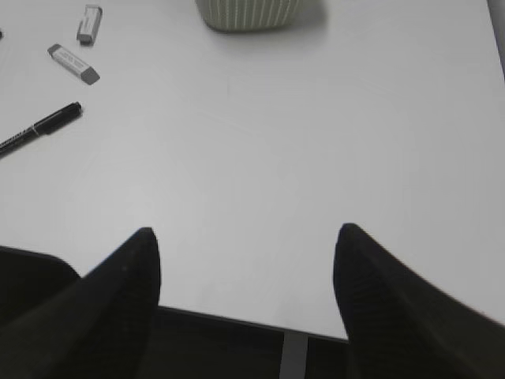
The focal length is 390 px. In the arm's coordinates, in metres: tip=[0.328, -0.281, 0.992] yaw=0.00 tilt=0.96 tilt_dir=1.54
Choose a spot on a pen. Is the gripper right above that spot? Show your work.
Pen: pixel (50, 124)
Where the gripper would land: (234, 353)
Gap right in the picture: about -0.181 m
Gap up in the picture: about 0.201 m
Picture right, in the arm's axes = (cos(yaw), sin(yaw)) = (cos(0.00), sin(0.00)) = (1.000, 0.000)
Picture up, in the arm's axes = (-sin(yaw), cos(yaw)) = (0.000, 1.000)
Move = gap right * picture right + gap up * picture up = -0.181 * (1.000, 0.000) + 0.201 * (0.000, 1.000) = (-0.181, 0.201) m
Goal = tip + move = (0.328, -0.281) + (-0.181, 0.201) = (0.147, -0.080) m
Distance to move = sqrt((-0.181)^2 + 0.201^2) = 0.270 m
Lined up (within 0.02 m)? 0.270 >= 0.02, so no
